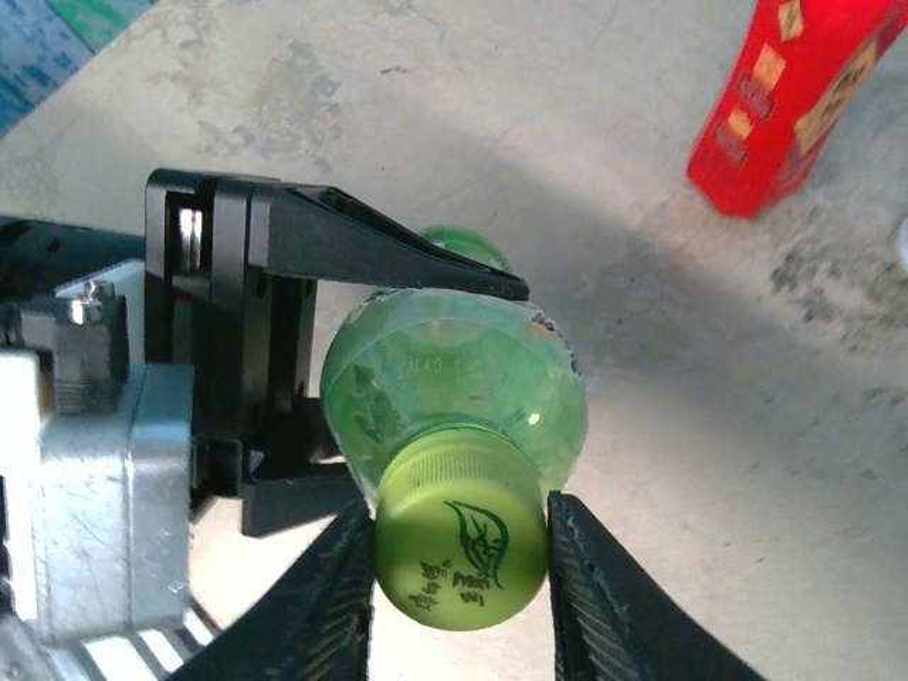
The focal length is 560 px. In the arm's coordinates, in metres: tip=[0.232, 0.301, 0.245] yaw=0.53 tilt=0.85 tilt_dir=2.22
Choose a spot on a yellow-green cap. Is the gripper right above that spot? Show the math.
Yellow-green cap: pixel (461, 546)
Where the gripper would land: (462, 526)
Gap right in the image ≈ 0.000 m
Gap up in the image ≈ -0.004 m
Image right, in the arm's axes = (cos(yaw), sin(yaw)) = (cos(0.53), sin(0.53)) = (0.863, 0.506)
Image up, in the arm's axes = (-sin(yaw), cos(yaw)) = (-0.506, 0.863)
Move = gap right * image right + gap up * image up = 0.000 * (0.863, 0.506) + (-0.004) * (-0.506, 0.863) = (0.002, -0.003) m
Target = tip + move = (0.232, 0.301) + (0.002, -0.003) = (0.234, 0.298) m
Distance to move = sqrt(0.002^2 + (-0.003)^2) = 0.004 m
Lined up (within 0.02 m)? 0.004 < 0.02, so yes
